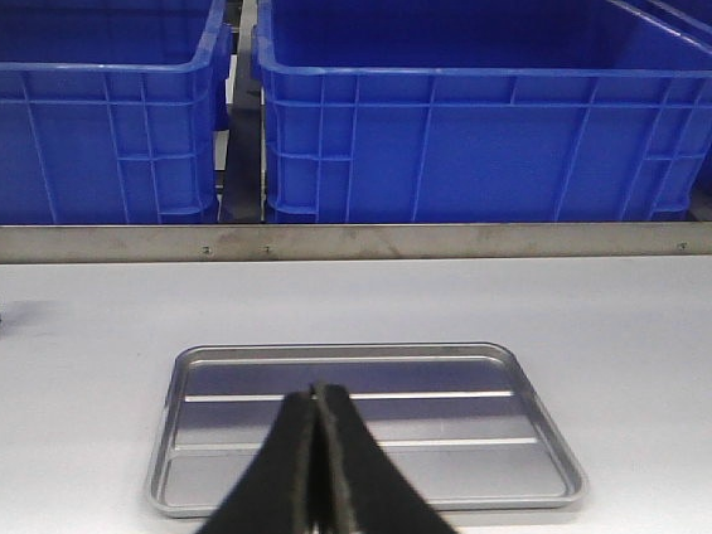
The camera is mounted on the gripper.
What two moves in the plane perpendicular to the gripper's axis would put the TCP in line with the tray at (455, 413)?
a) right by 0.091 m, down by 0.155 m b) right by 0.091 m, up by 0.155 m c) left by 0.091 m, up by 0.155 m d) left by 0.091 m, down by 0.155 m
a
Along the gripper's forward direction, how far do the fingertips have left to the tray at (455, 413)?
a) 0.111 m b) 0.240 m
b
